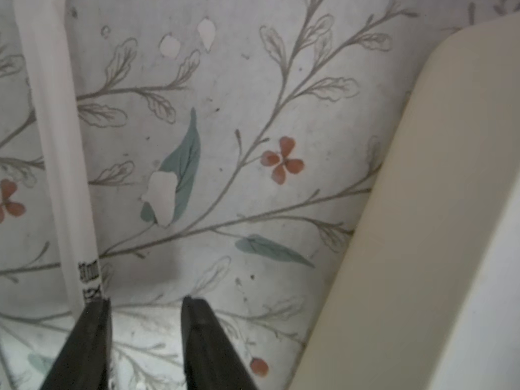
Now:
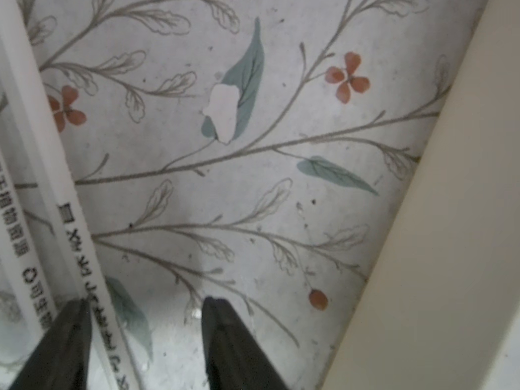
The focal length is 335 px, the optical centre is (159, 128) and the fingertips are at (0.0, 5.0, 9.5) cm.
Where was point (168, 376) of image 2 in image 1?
out of view
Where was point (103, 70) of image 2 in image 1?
[40, 163]
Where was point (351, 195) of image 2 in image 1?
[288, 269]
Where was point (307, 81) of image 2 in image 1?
[243, 165]
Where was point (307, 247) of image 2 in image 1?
[247, 319]
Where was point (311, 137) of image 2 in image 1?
[248, 217]
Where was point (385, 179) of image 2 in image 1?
[321, 253]
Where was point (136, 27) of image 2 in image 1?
[73, 121]
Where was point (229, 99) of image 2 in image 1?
[167, 185]
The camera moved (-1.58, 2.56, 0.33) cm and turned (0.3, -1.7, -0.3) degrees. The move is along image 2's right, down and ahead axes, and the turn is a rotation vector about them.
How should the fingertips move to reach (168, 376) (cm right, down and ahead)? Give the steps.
In image 1: out of view, so can't triangulate
Depth ≈ 11.0 cm
Right of the camera ≈ 0.3 cm
Down from the camera ≈ 7.7 cm
From the fingertips = (right, down, depth) − fingertips = (0.3, 7.7, 11.0) − (0.0, 5.0, 9.5) = (0.3, 2.7, 1.5) cm
Would the fingertips close on that exact spot? no
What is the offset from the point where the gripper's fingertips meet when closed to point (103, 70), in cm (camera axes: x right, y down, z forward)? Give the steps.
In image 1: (40, 163)
Lens distortion: small
Corrected for the turn = (40, 163) rotated by (-0.3, 1.7, 0.3) degrees = (51, 164)
Disparity in y = 164 − 70 = 94 px
Pixels from centre = 164 − 128 = 36 px
Depth = (focal length × move down − pixels from centre × move ahead) ÷ disparity = (335 × 2.56 − 36 × 0.33) ÷ 94 = (857.6 − 11.88) ÷ 94 = 845.72 ÷ 94 = 9.0 cm
Right of the camera = (x − centre x) × depth ÷ focal length = (103 − 159) × 9.0 ÷ 335 = -1.5 cm
Down from the camera = (y − centre y) × depth ÷ focal length = (70 − 128) × 9.0 ÷ 335 = -1.6 cm
From the fingertips = (right, down, depth) − fingertips = (-1.5, -1.6, 9.0) − (0.0, 5.0, 9.5) = (-1.5, -6.6, -0.5) cm
Would the fingertips close on that exact spot? no
